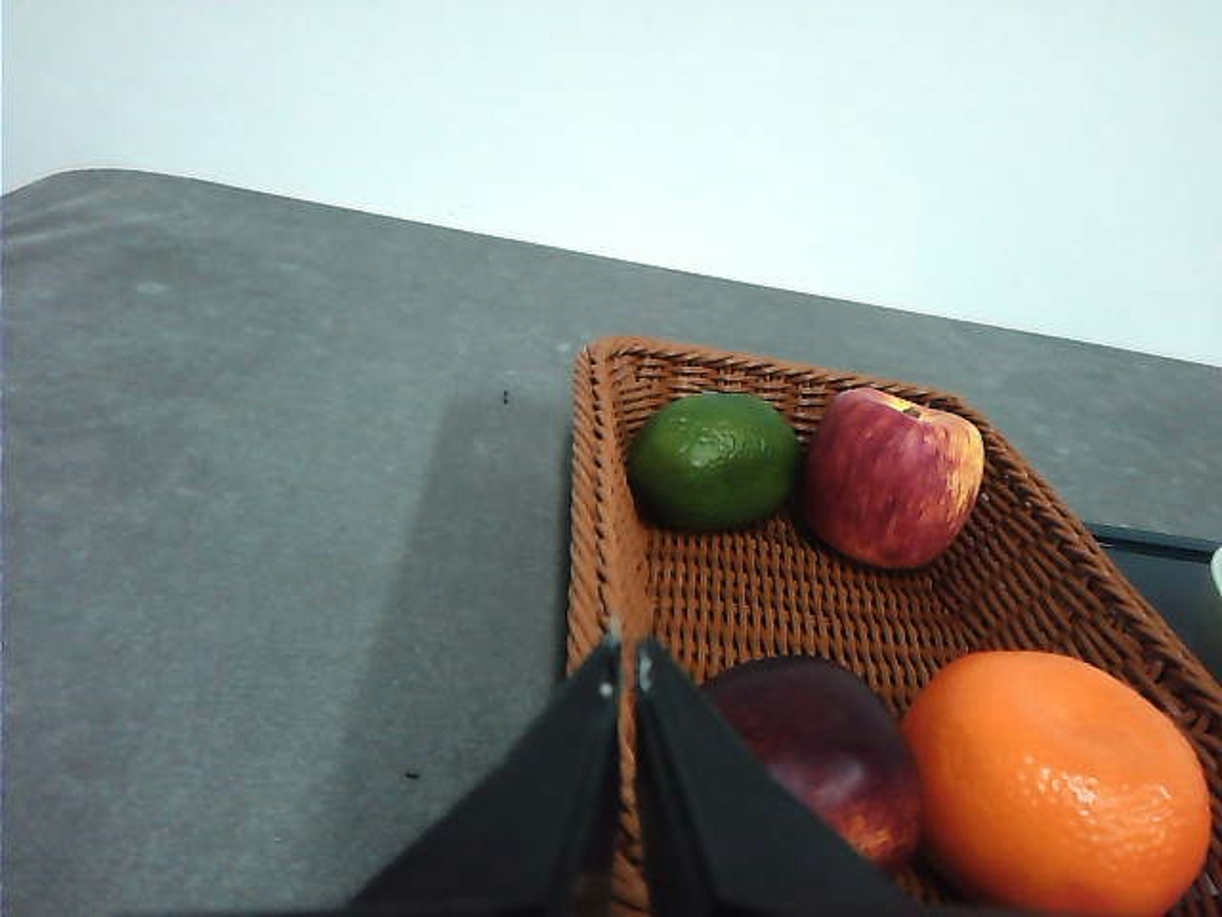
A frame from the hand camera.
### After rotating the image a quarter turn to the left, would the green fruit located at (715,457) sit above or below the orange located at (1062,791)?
below

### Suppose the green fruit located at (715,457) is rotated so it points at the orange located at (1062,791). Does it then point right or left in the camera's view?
right

